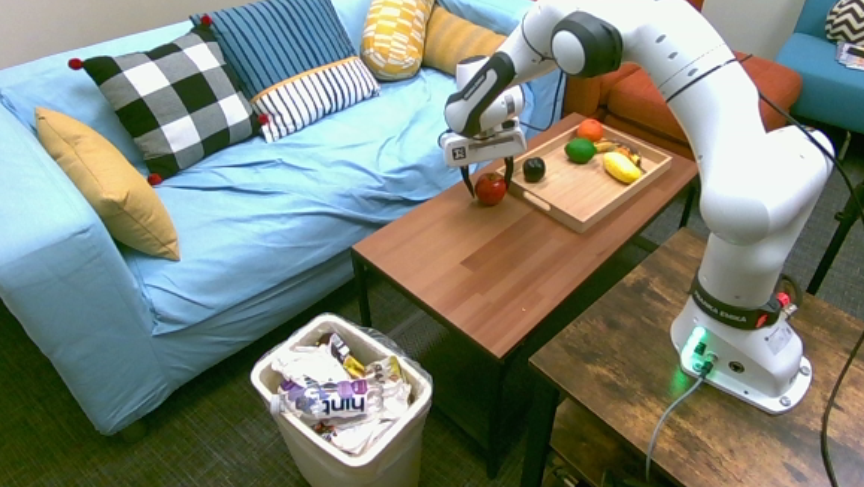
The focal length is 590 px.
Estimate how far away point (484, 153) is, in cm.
141.5
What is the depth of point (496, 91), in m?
1.118
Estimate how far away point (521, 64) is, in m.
1.072
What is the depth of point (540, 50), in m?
1.043
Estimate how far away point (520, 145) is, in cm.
141.9
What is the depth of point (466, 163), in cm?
142.2
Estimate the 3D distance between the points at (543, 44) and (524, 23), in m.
0.058
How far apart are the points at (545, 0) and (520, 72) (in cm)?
13.7
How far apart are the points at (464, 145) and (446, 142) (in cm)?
4.4
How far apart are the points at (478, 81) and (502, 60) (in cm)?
7.8
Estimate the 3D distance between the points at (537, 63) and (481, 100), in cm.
14.4
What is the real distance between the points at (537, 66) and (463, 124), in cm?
21.8
